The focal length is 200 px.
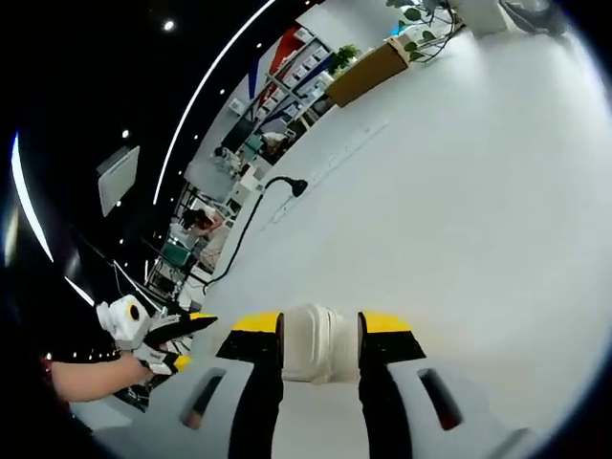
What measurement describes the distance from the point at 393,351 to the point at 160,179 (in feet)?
18.863

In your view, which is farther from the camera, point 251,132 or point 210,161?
point 210,161

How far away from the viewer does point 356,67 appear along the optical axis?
47.2 centimetres

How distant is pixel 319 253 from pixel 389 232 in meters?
0.092

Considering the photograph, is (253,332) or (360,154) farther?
(360,154)

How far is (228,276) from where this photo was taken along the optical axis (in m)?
0.491

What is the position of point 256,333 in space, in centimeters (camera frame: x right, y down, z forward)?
(-2.7, 5.1, 7.9)

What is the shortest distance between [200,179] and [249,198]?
5311 millimetres

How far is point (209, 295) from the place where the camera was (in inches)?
21.88

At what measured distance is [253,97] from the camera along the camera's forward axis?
4772 millimetres

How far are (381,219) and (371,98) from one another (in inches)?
16.82

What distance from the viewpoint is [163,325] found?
0.742 feet

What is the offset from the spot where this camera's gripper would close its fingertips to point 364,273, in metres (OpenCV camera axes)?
(0.029, -0.012, 0.037)

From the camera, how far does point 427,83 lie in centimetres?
26.4

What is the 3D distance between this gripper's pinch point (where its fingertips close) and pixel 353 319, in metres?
0.031

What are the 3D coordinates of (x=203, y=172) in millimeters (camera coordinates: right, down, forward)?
(-3363, -1471, 5185)

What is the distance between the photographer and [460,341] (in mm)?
75

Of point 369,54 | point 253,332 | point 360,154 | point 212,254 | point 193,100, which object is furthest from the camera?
point 193,100

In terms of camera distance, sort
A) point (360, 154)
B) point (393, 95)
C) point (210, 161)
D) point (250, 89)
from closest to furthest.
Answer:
point (360, 154) < point (393, 95) < point (250, 89) < point (210, 161)

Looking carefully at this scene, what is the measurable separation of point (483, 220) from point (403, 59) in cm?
55.5

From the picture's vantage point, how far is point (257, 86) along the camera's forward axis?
4.572 m

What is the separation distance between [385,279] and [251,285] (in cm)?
26.3

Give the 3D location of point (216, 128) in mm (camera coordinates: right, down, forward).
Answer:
(-3019, -2821, 5083)

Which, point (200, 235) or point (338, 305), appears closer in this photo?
point (338, 305)

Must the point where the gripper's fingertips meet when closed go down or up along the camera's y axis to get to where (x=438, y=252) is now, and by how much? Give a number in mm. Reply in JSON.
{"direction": "up", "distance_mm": 34}

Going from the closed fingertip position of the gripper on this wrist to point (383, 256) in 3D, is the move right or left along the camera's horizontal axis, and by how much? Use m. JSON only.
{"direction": "right", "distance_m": 0.044}

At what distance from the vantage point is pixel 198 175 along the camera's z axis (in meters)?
5.167
